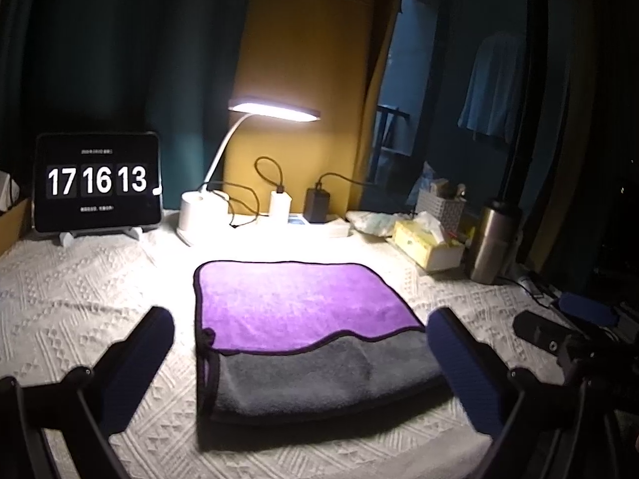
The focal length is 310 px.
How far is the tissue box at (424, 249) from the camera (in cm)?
55.4
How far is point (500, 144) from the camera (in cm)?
165.1
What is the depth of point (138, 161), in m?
0.502
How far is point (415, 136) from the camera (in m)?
2.359
